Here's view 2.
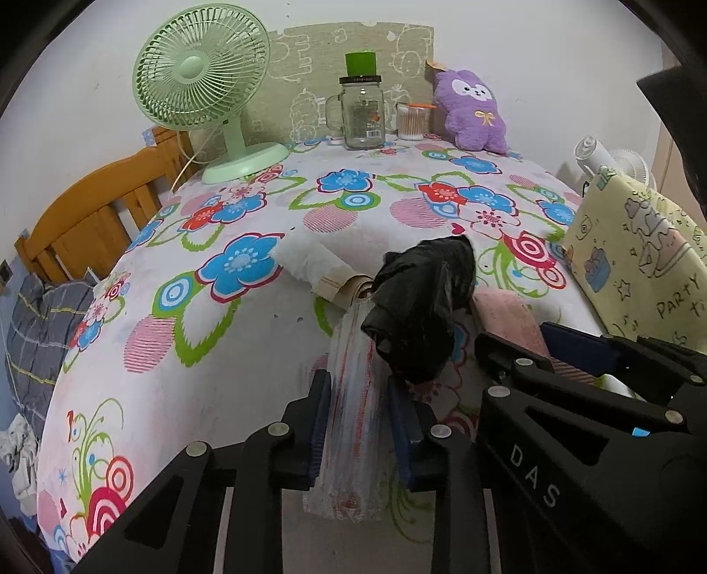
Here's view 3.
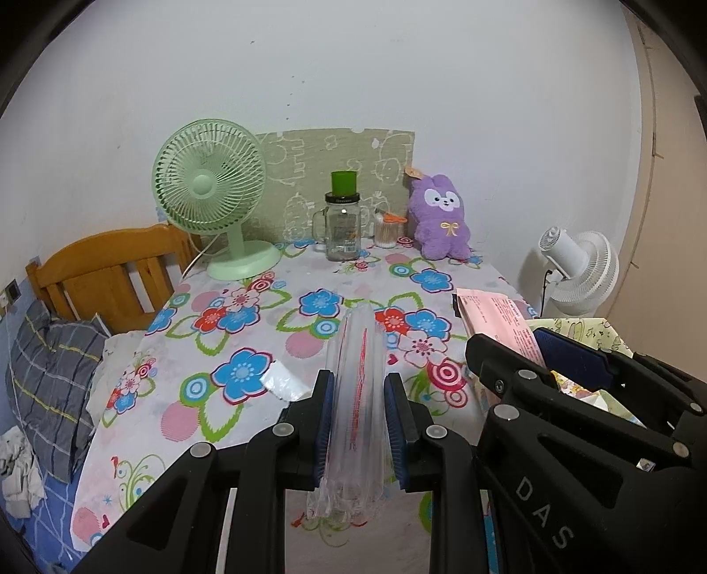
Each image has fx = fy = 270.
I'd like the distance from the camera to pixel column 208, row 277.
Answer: 523mm
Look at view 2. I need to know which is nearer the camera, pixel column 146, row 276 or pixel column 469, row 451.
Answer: Pixel column 469, row 451
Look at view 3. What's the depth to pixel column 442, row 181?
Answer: 592mm
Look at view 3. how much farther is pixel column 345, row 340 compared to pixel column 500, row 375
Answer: 36mm
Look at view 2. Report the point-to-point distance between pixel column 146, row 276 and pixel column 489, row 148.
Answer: 586mm
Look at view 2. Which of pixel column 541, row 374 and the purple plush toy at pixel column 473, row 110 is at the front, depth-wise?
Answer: Pixel column 541, row 374
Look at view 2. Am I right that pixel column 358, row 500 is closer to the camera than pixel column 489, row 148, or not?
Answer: Yes
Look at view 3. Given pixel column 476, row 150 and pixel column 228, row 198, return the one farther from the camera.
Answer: Pixel column 476, row 150
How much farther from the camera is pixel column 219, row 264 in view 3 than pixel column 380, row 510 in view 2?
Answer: 438mm
